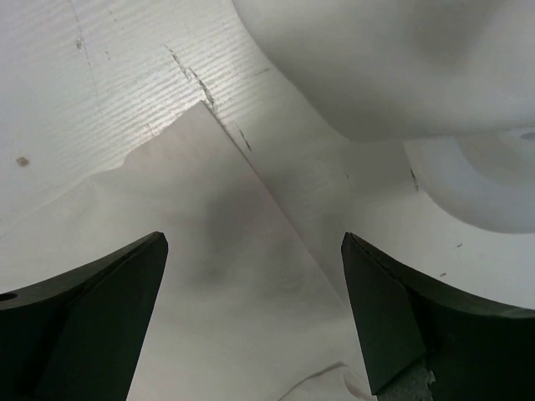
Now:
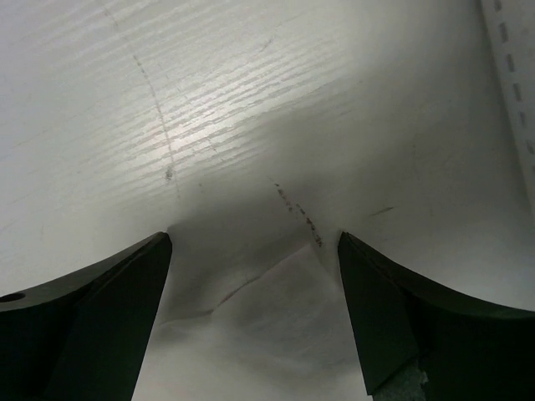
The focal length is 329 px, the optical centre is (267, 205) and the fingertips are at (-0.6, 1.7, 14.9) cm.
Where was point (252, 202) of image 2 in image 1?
[151, 66]
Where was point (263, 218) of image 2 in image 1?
[163, 81]
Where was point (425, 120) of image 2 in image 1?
out of view
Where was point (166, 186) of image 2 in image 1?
[78, 54]
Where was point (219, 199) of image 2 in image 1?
[124, 63]
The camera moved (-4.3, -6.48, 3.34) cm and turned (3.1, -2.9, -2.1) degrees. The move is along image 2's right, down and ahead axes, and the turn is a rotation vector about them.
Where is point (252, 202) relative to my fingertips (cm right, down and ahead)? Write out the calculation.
Match in image 1: (151, 66)
Lens distortion: small
With the camera's turn undone = (151, 66) rotated by (-3.1, 2.9, 2.1) degrees = (176, 85)
Disparity in y = 85 - 202 = -117 px
Pixels from centre = 85 - 205 = -120 px
Depth = (focal length * move down - pixels from centre * move ahead) / disparity = (329 * (-6.48) - (-120) * 3.34) / (-117) = (-2131.92 - (-400.8)) / (-117) = -1731.12 / (-117) = 14.8 cm
Right of the camera = (x - centre x) * depth / focal length = (252 - 267) * 14.8 / 329 = -0.7 cm
Down from the camera = (y - centre y) * depth / focal length = (202 - 205) * 14.8 / 329 = -0.1 cm
From the fingertips = (right, down, depth) - fingertips = (-0.7, -0.1, 14.8) - (-0.6, 1.7, 14.9) = (-0.1, -1.8, -0.1) cm
Is that point where the fingertips would close? maybe
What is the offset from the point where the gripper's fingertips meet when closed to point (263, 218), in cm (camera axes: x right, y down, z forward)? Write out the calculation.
Match in image 1: (163, 81)
Lens distortion: small
With the camera's turn undone = (163, 81) rotated by (-3.1, 2.9, 2.1) degrees = (187, 99)
Disparity in y = 99 - 218 = -119 px
Pixels from centre = 99 - 205 = -106 px
Depth = (focal length * move down - pixels from centre * move ahead) / disparity = (329 * (-6.48) - (-106) * 3.34) / (-119) = (-2131.92 - (-354.04)) / (-119) = -1777.88 / (-119) = 14.9 cm
Right of the camera = (x - centre x) * depth / focal length = (263 - 267) * 14.9 / 329 = -0.2 cm
Down from the camera = (y - centre y) * depth / focal length = (218 - 205) * 14.9 / 329 = 0.6 cm
From the fingertips = (right, down, depth) - fingertips = (-0.2, 0.6, 14.9) - (-0.6, 1.7, 14.9) = (0.4, -1.1, 0.0) cm
Is that point where the fingertips would close? maybe
